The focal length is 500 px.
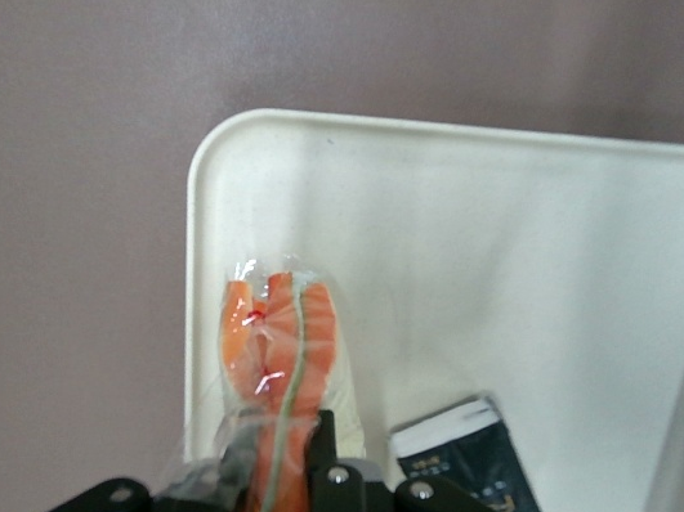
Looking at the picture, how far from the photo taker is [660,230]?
23.5 centimetres

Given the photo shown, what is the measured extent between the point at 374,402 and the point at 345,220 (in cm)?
9.2

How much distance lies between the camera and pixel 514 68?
216 mm

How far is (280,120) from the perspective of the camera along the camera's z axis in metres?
0.21

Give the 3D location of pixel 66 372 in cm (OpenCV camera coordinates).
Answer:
(-13.4, 5.7, 23.4)

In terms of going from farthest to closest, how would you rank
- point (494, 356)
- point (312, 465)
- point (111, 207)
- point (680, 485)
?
point (680, 485), point (494, 356), point (111, 207), point (312, 465)

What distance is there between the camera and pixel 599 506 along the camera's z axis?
0.27 m

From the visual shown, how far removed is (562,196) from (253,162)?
5.49 inches

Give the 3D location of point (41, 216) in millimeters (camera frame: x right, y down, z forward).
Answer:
(-135, -18, 216)

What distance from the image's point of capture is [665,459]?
0.27 meters

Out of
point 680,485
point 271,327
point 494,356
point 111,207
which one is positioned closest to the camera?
point 271,327

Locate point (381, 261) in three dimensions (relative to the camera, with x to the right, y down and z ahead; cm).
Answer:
(1.8, 0.3, 22.9)

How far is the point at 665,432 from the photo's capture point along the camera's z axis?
0.859 ft

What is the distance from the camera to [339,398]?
0.18m

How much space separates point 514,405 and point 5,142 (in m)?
0.27

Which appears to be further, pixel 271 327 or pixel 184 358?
pixel 184 358

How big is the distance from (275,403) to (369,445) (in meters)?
0.11

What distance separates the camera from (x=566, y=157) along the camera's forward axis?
22.4 centimetres

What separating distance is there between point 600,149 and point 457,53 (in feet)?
0.25

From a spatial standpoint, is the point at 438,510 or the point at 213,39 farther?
the point at 213,39

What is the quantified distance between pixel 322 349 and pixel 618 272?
0.497 feet

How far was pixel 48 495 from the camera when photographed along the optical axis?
0.818 ft

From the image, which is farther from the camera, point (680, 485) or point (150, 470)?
point (680, 485)
